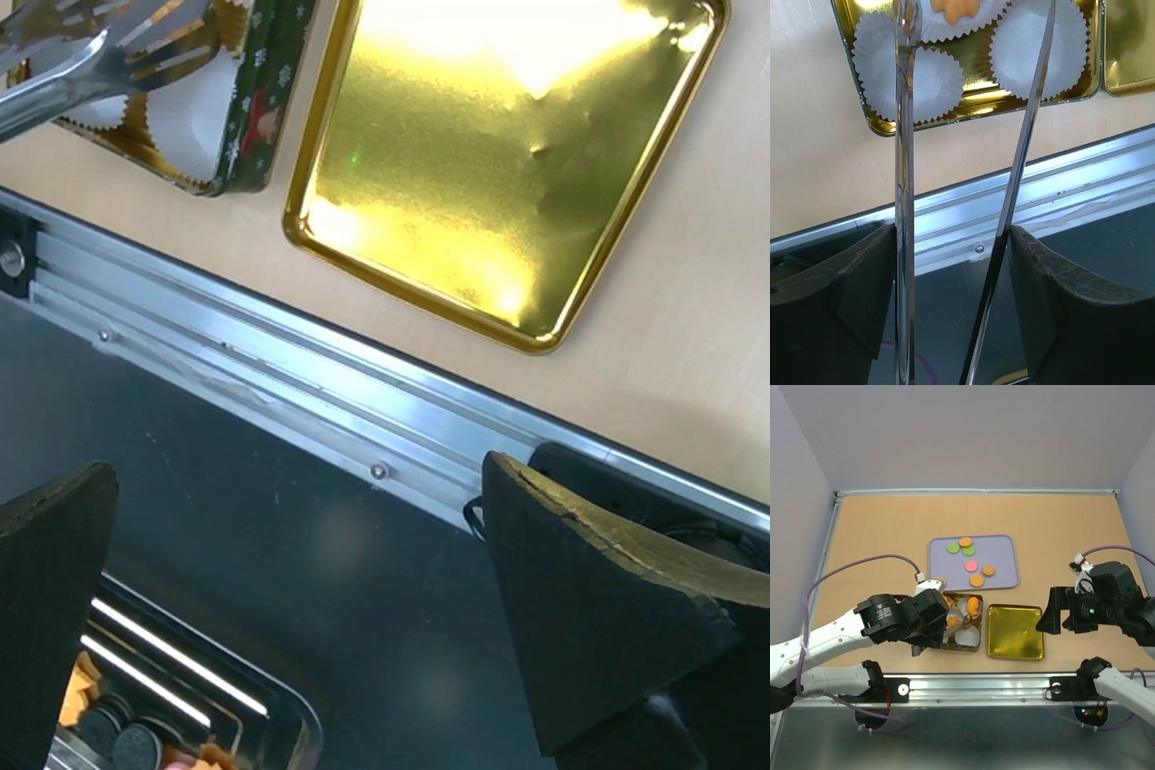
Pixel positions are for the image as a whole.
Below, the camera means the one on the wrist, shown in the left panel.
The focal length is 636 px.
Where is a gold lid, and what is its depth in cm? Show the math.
Location: (509, 145)
Opposite edges: (326, 48), (645, 185)
Size in pixels = sqrt((645 - 326)**2 + (185 - 48)**2) = 347 px
Actual size ~ 18.0 cm
Distance from the camera = focal length * actual size / size in pixels = 636 * 18.0 / 347 = 33.0 cm
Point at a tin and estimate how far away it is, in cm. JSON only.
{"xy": [260, 97], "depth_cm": 33.5}
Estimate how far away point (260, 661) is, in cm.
52.0
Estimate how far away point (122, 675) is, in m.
0.556
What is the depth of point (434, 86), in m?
0.322
